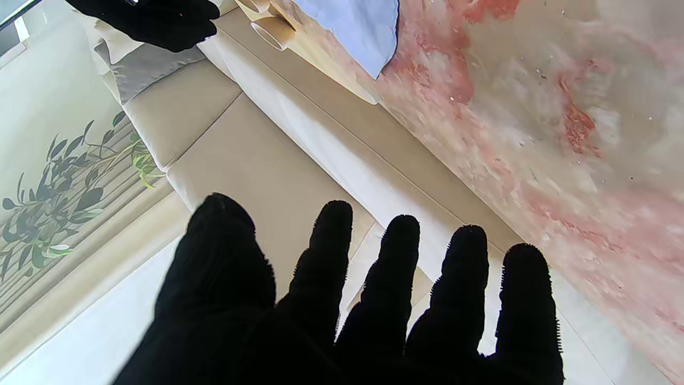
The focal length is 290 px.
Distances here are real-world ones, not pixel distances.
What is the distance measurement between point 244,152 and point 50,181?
17.03 inches

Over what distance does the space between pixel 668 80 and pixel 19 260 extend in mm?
900

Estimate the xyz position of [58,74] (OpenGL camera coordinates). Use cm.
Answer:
(-72.8, 30.9, -72.6)

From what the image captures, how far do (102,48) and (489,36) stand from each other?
93.6 centimetres

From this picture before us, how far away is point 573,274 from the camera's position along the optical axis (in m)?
0.326

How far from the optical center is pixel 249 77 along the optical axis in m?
0.592

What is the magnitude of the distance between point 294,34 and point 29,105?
26.89 inches

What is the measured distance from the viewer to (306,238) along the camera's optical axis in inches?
18.16

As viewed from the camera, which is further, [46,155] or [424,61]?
[46,155]

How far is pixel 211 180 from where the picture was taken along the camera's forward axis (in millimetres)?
530

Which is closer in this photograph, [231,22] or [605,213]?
[605,213]

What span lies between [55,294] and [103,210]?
164mm

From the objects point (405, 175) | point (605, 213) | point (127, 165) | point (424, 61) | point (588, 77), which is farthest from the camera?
point (127, 165)

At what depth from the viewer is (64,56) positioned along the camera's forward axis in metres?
0.751

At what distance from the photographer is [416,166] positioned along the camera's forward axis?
1.506 ft

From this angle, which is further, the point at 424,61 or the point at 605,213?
the point at 424,61

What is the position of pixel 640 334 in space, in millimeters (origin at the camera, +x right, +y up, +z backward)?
(302, -141, -292)

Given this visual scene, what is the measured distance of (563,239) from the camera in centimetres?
29.6

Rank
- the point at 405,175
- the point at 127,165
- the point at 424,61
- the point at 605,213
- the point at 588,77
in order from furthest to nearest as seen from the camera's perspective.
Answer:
the point at 127,165, the point at 405,175, the point at 424,61, the point at 605,213, the point at 588,77

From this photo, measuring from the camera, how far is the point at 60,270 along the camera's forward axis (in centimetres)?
52.5

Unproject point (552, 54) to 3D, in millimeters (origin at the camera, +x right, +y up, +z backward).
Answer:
(124, 86, -173)

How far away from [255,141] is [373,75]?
0.259 meters

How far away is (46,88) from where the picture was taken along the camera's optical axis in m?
0.712
